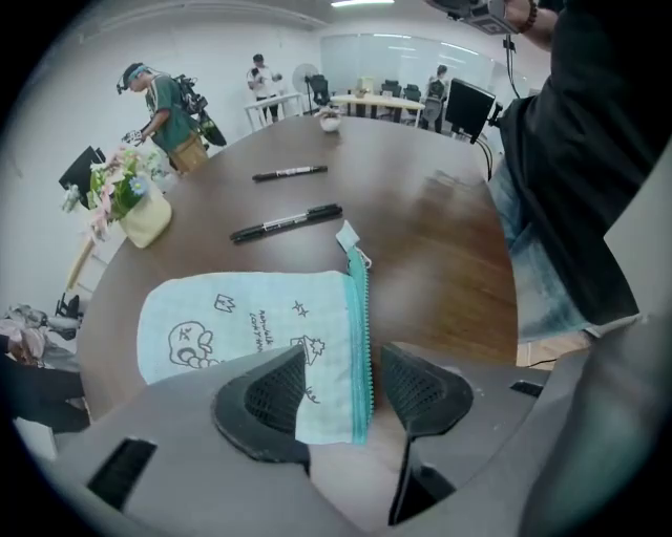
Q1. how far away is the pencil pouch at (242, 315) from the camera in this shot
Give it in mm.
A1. 140 mm

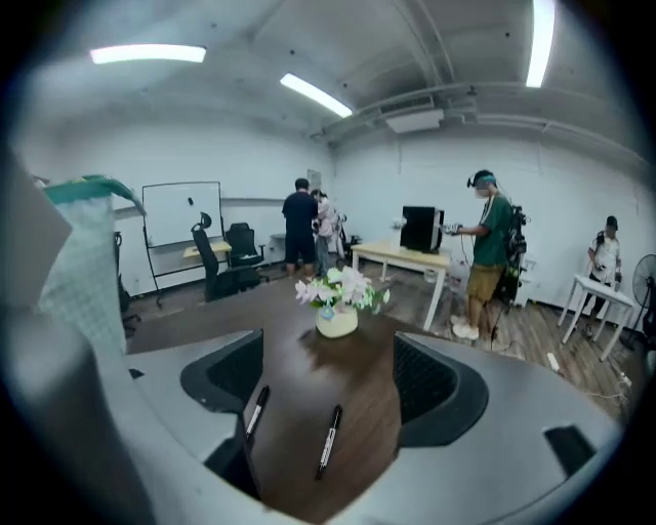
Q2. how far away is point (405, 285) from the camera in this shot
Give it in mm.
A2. 2412 mm

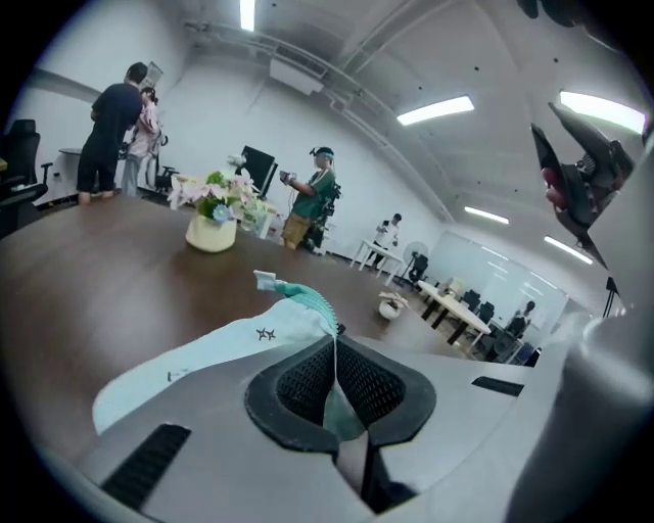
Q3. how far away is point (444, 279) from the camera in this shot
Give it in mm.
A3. 4400 mm

